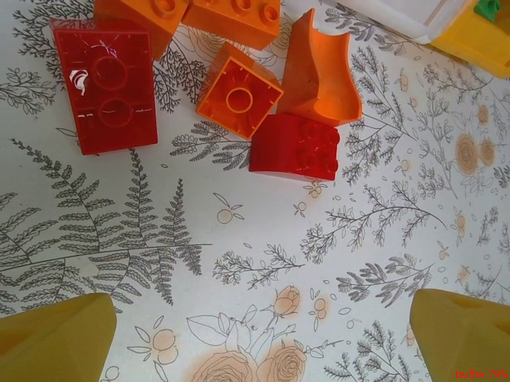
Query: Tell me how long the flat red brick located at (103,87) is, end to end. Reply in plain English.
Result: 1.9 inches end to end.
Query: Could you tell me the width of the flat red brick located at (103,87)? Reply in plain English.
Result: It's about 1.2 inches across.
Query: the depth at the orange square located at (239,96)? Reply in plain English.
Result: Looks like 6.0 inches.
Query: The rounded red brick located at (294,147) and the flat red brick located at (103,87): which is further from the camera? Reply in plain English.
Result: That's the rounded red brick.
